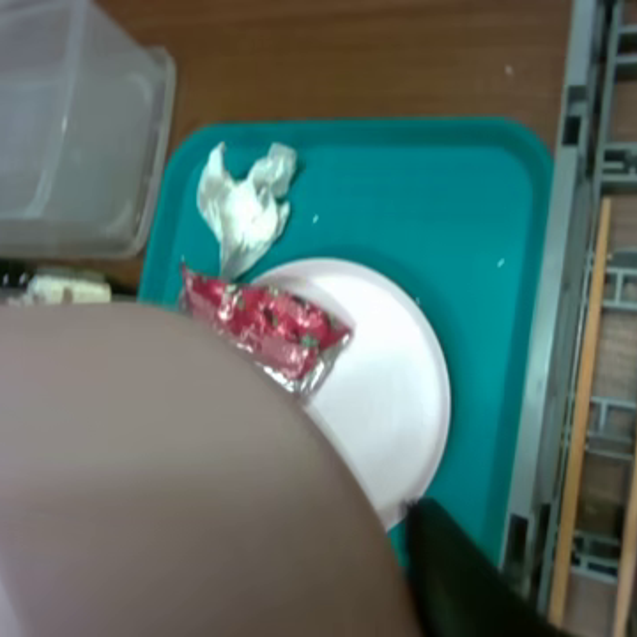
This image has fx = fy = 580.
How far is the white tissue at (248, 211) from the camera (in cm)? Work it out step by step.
Real span ~ 6.3 cm
Edges: (199, 205), (287, 216)
Span in the image = sqrt((287 - 199)**2 + (216 - 205)**2) = 89 px
Depth = focal length * real span / span in the image = 580 * 6.3 / 89 = 41.1 cm
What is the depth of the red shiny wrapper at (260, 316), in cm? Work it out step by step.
Real span ~ 10.6 cm
Edges: (202, 274), (329, 366)
Span in the image = sqrt((329 - 202)**2 + (366 - 274)**2) = 157 px
Depth = focal length * real span / span in the image = 580 * 10.6 / 157 = 39.2 cm
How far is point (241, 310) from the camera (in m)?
0.382
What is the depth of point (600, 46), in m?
0.289
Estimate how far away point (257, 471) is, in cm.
7.7
